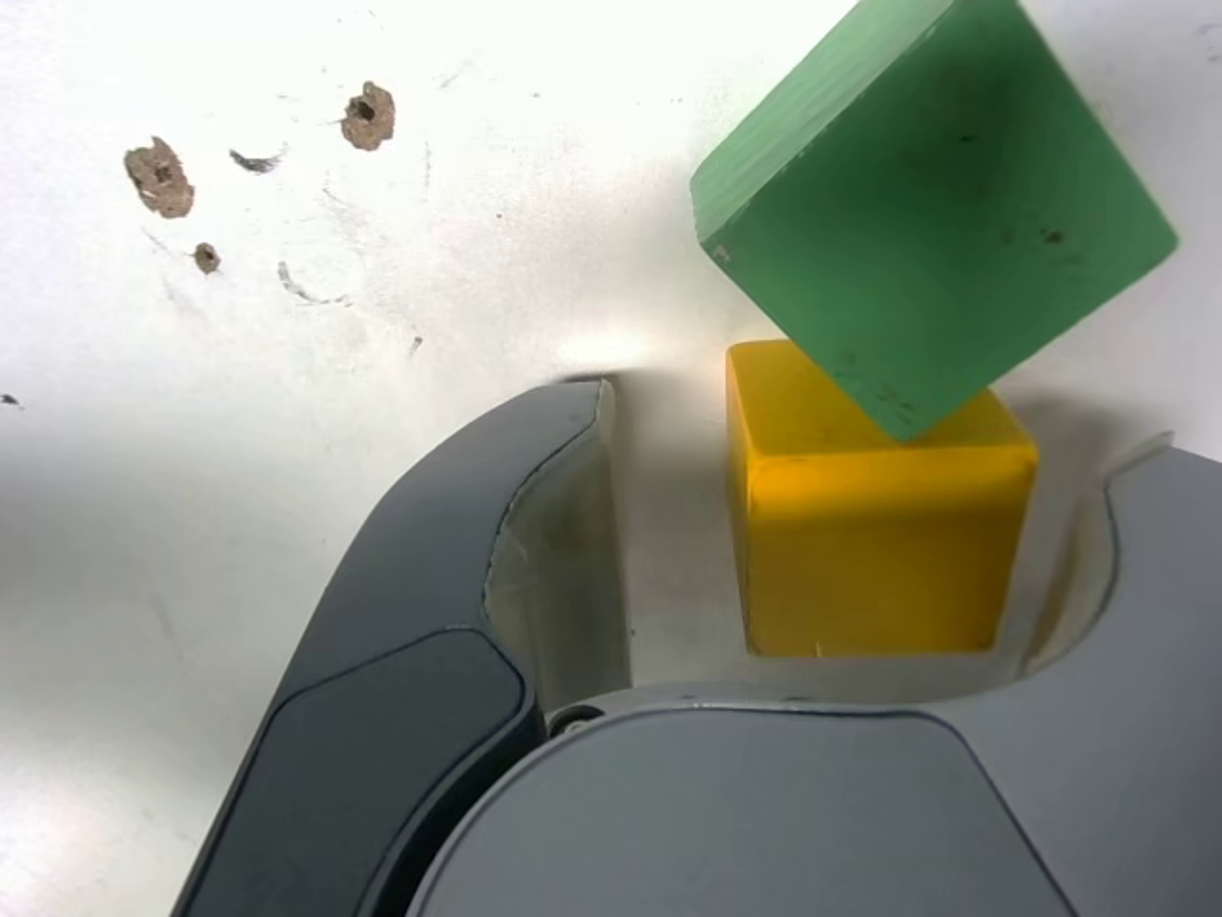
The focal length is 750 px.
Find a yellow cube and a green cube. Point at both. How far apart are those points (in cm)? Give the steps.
Yellow cube: at (875, 543), depth ≈ 10.7 cm
Green cube: at (923, 201), depth ≈ 8.4 cm
Difference in the image plane ≈ 4.1 cm
Depth difference = 10.7 - 8.4 = 2.3 cm
Straight-line distance = √(difference in the image plane² + depth difference²) = √(4.1² + 2.3²) = 4.7 cm
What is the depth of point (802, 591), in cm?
11.1
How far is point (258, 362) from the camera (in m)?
0.145
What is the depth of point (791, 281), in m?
0.091
